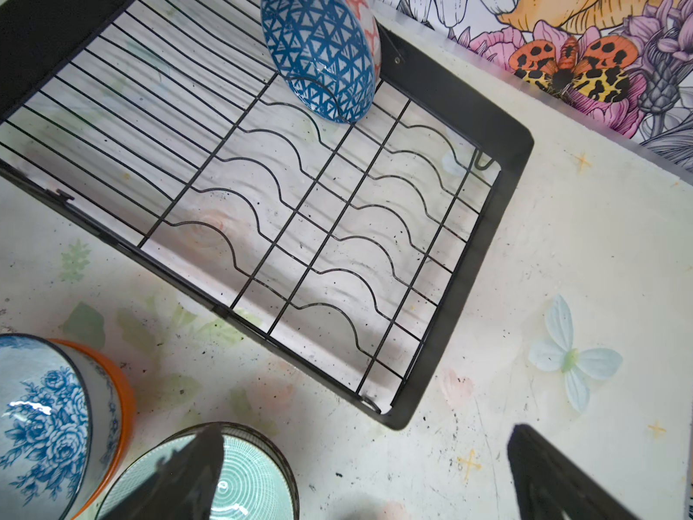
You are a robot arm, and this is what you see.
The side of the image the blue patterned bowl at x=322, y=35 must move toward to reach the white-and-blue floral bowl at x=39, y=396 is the left.
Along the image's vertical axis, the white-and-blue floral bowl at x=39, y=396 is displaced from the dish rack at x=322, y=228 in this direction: down.
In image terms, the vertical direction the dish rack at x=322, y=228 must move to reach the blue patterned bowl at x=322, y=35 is up.
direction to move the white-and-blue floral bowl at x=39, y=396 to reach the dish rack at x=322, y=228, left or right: right
